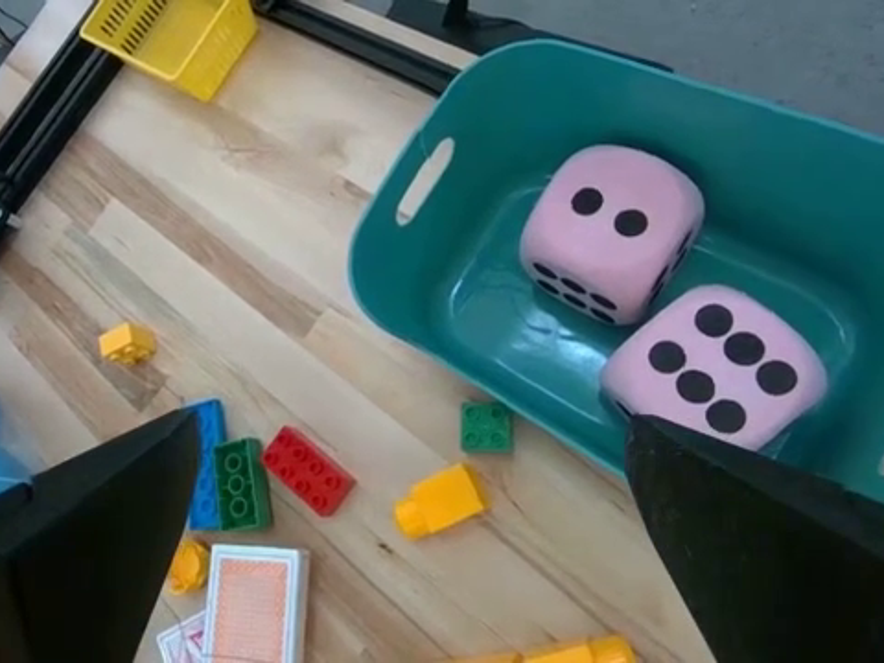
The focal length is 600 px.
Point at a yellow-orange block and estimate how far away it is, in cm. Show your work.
Pixel: (446, 498)
Edge pixels: (398, 520), (478, 483)
Span in the image = √((478 - 398)² + (520 - 483)²) = 88 px
Real span ≈ 5.8 cm
Distance from the camera = focal length · real span / span in the image = 600 · 5.8 / 88 = 39.5 cm
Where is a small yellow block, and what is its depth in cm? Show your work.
Pixel: (194, 577)
Edge pixels: (188, 540), (188, 592)
Span in the image = 592 - 540 = 52 px
Real span ≈ 3.6 cm
Distance from the camera = focal length · real span / span in the image = 600 · 3.6 / 52 = 41.5 cm
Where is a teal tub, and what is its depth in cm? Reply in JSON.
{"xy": [824, 240], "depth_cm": 32.6}
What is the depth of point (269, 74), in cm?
55.9
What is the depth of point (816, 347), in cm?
34.9
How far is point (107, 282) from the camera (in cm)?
56.3
